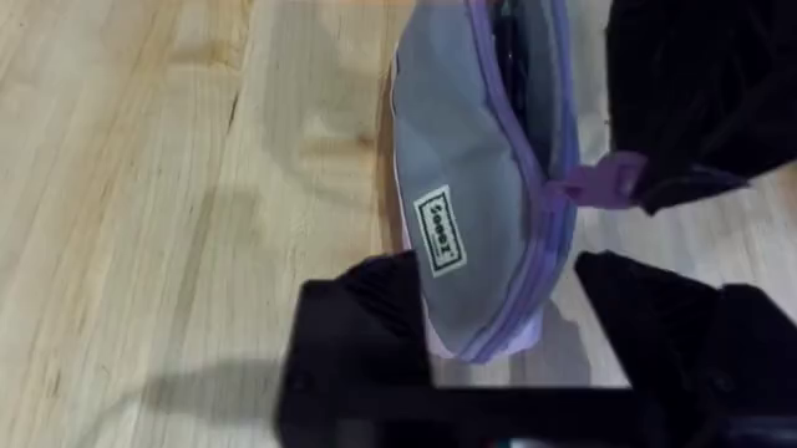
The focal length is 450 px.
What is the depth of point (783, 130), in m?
0.091
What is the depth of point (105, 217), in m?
0.252
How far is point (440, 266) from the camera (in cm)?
21.2
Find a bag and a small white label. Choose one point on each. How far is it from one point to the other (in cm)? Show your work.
Bag: pixel (482, 151), depth ~ 19.8 cm
Small white label: pixel (432, 205), depth ~ 21.9 cm
Offset in the image plane ~ 3.0 cm
Depth offset = 21.9 - 19.8 = 2.1 cm
Straight-line distance = sqrt(offset in the image plane**2 + depth offset**2) = sqrt(3.0**2 + 2.1**2) = 3.7 cm
